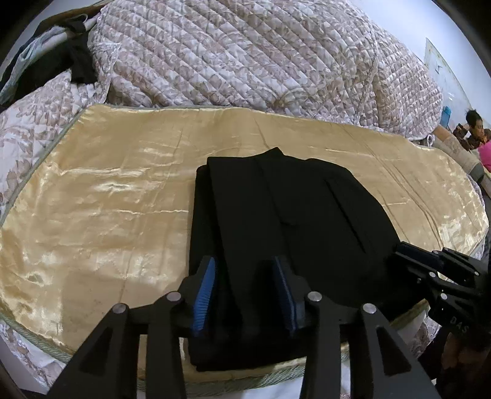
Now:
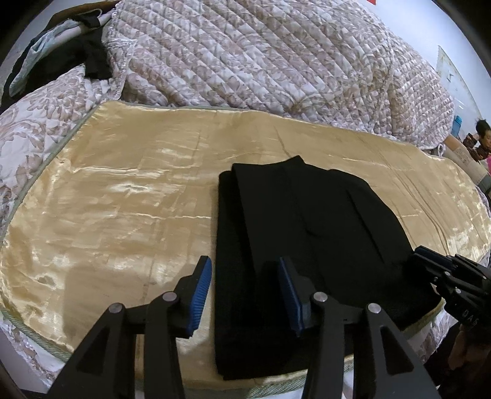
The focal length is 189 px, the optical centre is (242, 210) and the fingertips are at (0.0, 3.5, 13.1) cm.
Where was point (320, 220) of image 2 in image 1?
[295, 208]
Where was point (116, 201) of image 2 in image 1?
[99, 200]
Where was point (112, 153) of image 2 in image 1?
[97, 155]
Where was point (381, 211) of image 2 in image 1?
[365, 200]
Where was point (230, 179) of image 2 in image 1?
[206, 173]
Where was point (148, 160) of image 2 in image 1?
[130, 159]
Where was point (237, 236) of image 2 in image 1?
[210, 226]
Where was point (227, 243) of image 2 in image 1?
[202, 235]
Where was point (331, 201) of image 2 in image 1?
[308, 189]
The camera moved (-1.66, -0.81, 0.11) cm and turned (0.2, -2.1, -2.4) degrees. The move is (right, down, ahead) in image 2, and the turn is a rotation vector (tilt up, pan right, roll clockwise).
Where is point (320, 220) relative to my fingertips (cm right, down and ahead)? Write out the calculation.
Match in image 1: (295, 208)
Lens distortion: too large to triangulate
Depth by eye ≈ 16.4 cm
Right of the camera ≈ 7.2 cm
Down from the camera ≈ 0.9 cm
From the fingertips = (right, down, depth) - fingertips = (7.2, 0.9, 16.4) - (0.0, 3.5, 13.1) = (7.2, -2.6, 3.3) cm
Between the fingers? no
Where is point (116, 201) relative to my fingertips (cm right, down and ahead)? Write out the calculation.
Match in image 1: (99, 200)
Lens distortion: too large to triangulate
Depth by eye ≈ 18.0 cm
Right of the camera ≈ -14.3 cm
Down from the camera ≈ -1.0 cm
From the fingertips = (right, down, depth) - fingertips = (-14.3, -1.0, 18.0) - (0.0, 3.5, 13.1) = (-14.3, -4.5, 4.9) cm
Between the fingers? no
